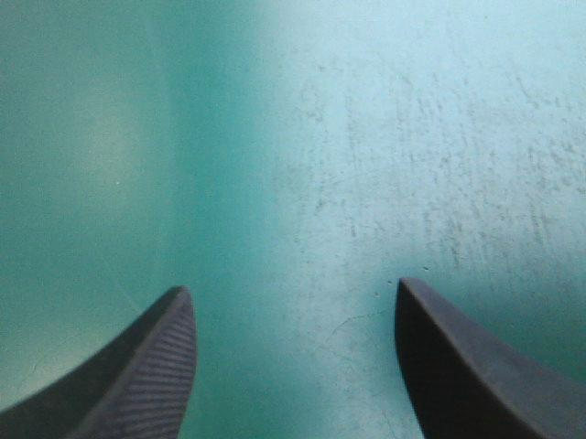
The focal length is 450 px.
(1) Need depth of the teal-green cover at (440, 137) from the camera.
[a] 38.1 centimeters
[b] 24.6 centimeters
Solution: [a]
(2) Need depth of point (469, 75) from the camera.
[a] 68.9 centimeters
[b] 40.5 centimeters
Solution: [b]
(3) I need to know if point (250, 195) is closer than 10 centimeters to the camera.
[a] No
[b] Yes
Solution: [a]
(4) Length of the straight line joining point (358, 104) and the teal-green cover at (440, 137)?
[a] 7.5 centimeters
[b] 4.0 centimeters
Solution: [a]
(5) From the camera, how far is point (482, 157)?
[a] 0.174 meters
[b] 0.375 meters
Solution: [b]
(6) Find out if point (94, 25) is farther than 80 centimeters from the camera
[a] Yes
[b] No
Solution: [b]
